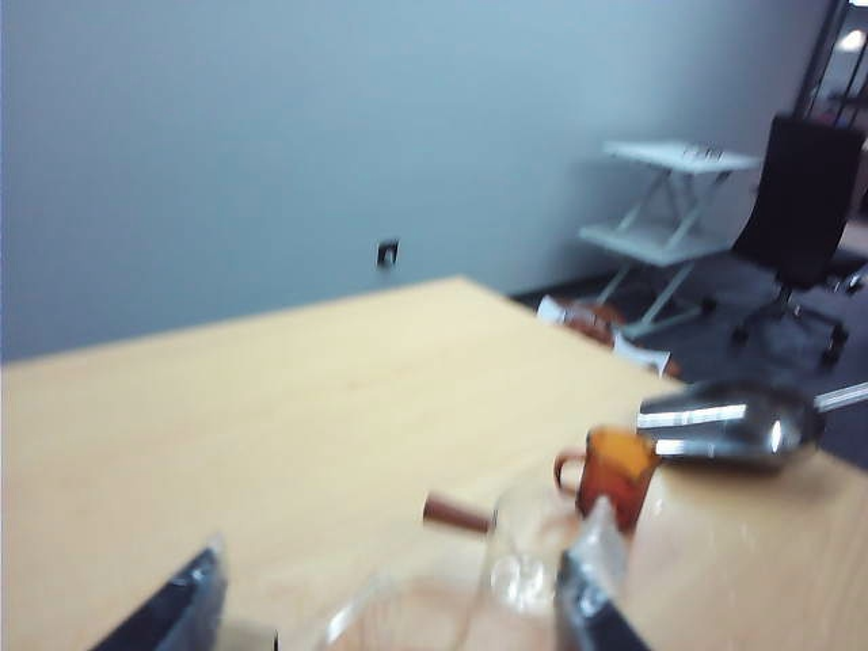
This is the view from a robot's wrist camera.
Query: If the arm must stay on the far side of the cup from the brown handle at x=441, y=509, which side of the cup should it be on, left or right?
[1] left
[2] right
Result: 2
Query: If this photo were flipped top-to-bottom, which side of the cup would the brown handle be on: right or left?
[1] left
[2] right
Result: 1
